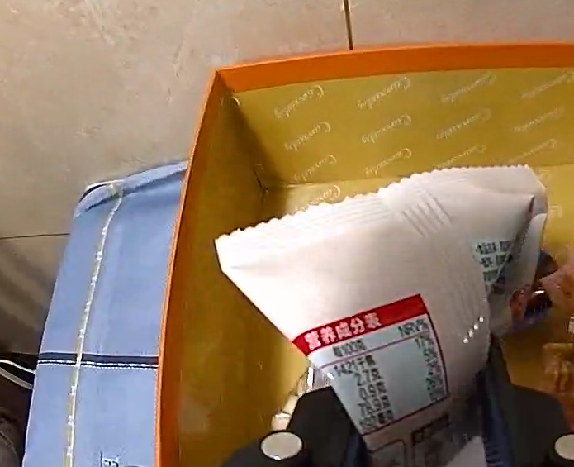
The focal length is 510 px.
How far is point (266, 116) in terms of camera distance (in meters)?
0.307

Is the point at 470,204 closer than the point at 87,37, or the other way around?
the point at 470,204

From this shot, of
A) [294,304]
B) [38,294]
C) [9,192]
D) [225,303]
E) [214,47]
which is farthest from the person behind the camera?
[38,294]

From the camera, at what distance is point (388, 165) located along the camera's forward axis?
340 mm

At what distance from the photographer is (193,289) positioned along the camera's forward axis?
22.8cm

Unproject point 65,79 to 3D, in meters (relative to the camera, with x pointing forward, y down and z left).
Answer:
(0.317, -0.101, 0.158)

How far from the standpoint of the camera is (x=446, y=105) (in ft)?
0.949

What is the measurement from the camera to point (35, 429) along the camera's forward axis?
1.028ft

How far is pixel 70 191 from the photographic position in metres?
0.430

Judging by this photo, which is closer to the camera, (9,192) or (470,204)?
(470,204)

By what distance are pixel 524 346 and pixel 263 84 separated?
0.679 feet

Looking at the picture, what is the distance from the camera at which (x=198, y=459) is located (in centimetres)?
19.7

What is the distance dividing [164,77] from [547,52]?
0.766ft

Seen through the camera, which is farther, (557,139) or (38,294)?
(38,294)

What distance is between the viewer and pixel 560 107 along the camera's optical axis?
280 millimetres

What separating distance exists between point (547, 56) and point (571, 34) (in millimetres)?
20

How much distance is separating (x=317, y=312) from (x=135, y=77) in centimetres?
27.2

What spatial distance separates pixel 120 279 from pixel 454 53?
0.880 ft

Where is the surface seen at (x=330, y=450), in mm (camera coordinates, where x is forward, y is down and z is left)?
(81, 37, -6)

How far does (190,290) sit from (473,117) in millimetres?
199

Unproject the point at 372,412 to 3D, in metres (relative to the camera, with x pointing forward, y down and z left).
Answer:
(0.088, 0.033, -0.015)

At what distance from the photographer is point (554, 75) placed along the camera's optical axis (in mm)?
260

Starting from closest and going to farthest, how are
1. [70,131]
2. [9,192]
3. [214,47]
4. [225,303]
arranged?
[225,303] → [214,47] → [70,131] → [9,192]
